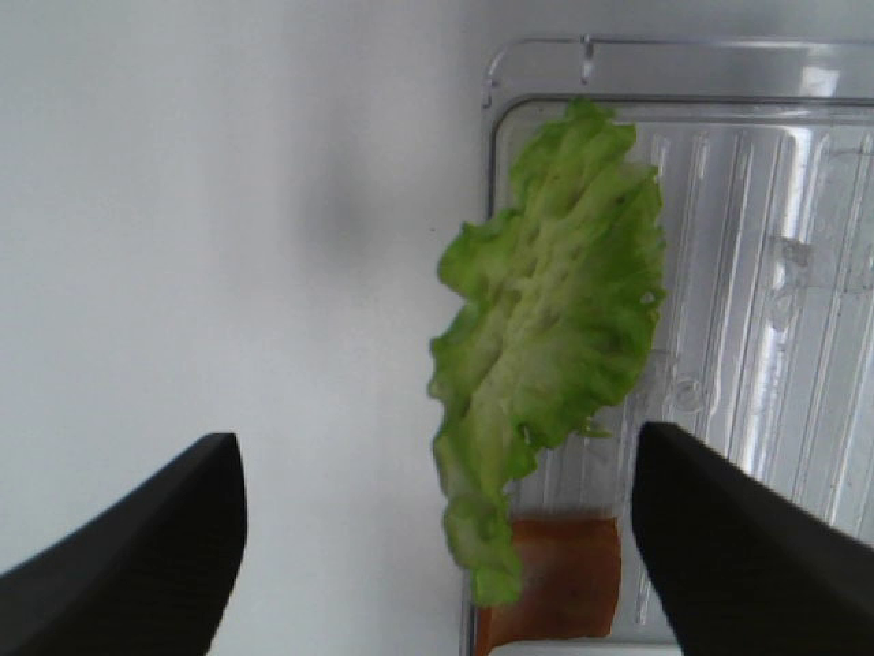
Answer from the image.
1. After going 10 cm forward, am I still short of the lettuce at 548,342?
no
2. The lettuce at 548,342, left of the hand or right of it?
right
